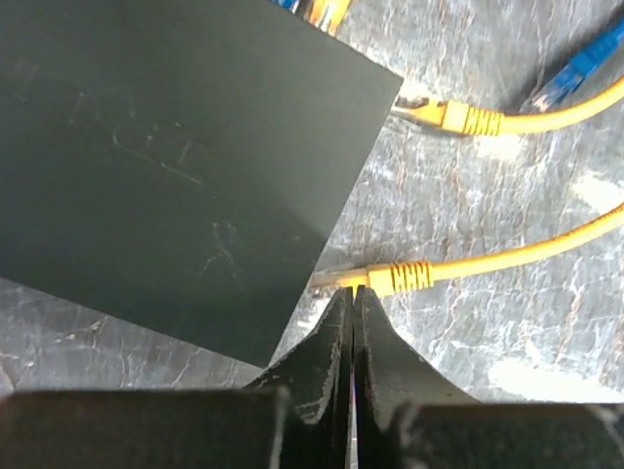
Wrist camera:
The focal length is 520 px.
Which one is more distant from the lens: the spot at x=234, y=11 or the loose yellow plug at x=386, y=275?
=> The loose yellow plug at x=386, y=275
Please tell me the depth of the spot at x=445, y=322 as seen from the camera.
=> 200 mm
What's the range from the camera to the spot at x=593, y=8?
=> 191 mm
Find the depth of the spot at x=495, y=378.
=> 209 mm
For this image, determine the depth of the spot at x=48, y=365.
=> 174 mm
